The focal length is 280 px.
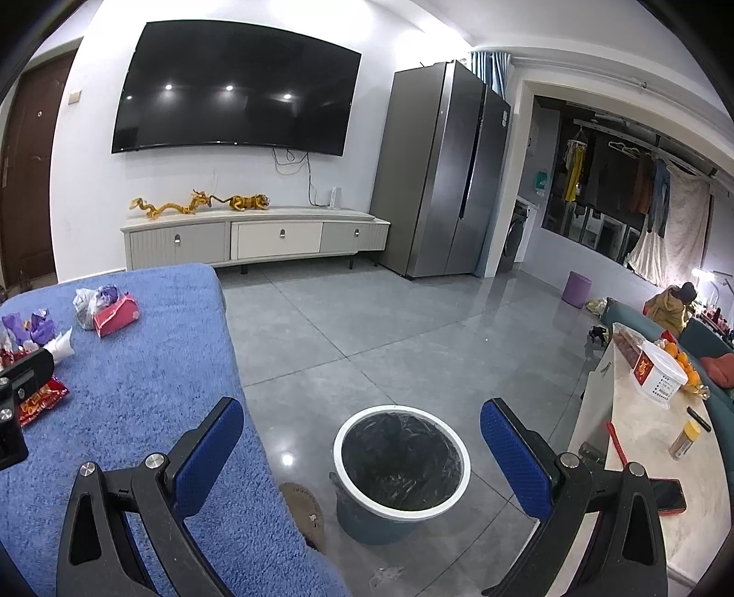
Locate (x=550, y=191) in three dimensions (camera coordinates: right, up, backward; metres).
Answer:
(2.596, 1.763, -2.957)

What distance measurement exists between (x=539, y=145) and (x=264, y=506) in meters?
4.468

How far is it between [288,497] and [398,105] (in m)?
2.482

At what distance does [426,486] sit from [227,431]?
1.839ft

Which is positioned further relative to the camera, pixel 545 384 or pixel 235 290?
pixel 235 290

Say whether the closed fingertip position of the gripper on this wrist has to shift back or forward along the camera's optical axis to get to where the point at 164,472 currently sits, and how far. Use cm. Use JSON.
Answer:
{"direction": "back", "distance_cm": 7.1}

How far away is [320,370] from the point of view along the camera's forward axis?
1033mm

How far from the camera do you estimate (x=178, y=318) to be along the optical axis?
0.334 metres

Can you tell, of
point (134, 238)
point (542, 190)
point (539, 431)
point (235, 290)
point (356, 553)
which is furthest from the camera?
point (542, 190)

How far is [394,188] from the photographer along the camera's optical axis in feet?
6.616

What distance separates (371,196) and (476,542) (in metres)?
2.368

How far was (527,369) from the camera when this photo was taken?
1283 mm

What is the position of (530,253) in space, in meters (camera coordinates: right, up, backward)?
(2.354, 0.919, -3.387)

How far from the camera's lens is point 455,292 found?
2.118 m

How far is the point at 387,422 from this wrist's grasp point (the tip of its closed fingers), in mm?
461

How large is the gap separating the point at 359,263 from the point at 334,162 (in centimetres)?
83.8

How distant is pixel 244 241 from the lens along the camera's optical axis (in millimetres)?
1496

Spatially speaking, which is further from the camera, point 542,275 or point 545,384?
point 542,275

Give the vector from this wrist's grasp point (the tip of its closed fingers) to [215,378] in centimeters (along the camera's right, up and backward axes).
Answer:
(-15.2, -2.4, -12.9)

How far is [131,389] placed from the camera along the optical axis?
209 millimetres

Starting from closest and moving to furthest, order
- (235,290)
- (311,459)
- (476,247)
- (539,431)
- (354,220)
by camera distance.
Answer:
(311,459), (539,431), (235,290), (354,220), (476,247)

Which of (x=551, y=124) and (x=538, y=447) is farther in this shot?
(x=551, y=124)

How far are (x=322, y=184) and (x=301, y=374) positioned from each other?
1.512 meters

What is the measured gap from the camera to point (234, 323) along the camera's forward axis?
3.899 feet

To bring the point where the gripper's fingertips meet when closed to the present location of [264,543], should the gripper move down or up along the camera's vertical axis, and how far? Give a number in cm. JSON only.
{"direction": "down", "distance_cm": 10.9}

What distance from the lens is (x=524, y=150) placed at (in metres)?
2.139

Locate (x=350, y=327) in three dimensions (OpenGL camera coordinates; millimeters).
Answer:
(-56, -40, -1348)
